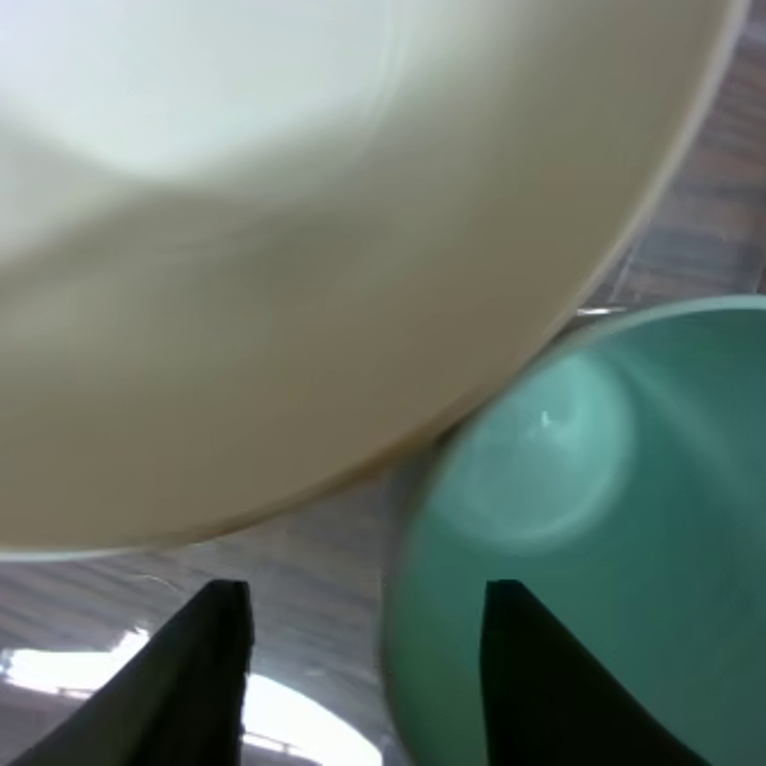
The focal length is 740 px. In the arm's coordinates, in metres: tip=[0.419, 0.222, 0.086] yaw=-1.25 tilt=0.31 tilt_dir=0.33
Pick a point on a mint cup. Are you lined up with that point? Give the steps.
Mint cup: pixel (714, 480)
Going straight down, the gripper lands at: (355, 451)
Error right in the picture ≈ 0.071 m
Error up in the picture ≈ 0.004 m
Picture right, in the arm's axes = (cos(yaw), sin(yaw)) = (cos(-1.25), sin(-1.25)) = (0.315, -0.949)
Picture up, in the arm's axes = (-sin(yaw), cos(yaw)) = (0.949, 0.315)
Move = error right * picture right + error up * picture up = 0.071 * (0.315, -0.949) + 0.004 * (0.949, 0.315) = (0.026, -0.066) m
Goal = tip + move = (0.419, 0.222) + (0.026, -0.066) = (0.445, 0.156) m
Distance to move = sqrt(0.026^2 + (-0.066)^2) = 0.071 m
Lined up (within 0.02 m)? 0.071 >= 0.02, so no
